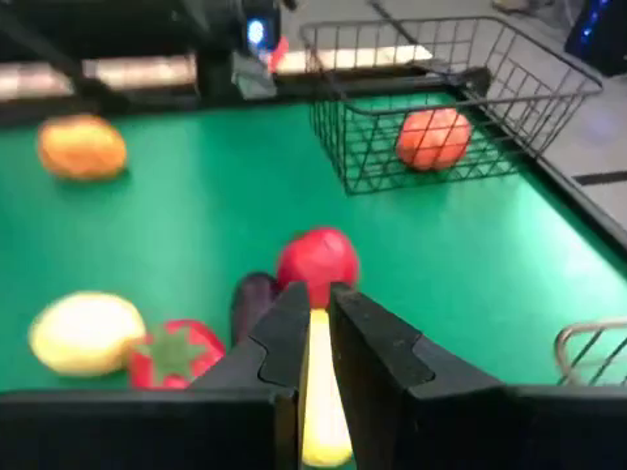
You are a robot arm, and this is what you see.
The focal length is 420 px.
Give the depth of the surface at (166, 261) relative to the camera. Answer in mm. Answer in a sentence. The distance between the lens and the surface at (166, 261) is 400 mm.
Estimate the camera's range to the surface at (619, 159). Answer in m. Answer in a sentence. The camera sees the surface at (619, 159) at a depth of 2.221 m.
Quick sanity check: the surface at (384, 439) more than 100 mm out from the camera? No.
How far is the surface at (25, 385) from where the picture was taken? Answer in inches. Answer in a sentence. Relative to the camera, the surface at (25, 385) sits at a depth of 12.0 in.
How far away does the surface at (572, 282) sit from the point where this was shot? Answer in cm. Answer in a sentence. Seen from the camera, the surface at (572, 282) lies at a depth of 42.0 cm.
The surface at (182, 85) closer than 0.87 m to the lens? Yes.
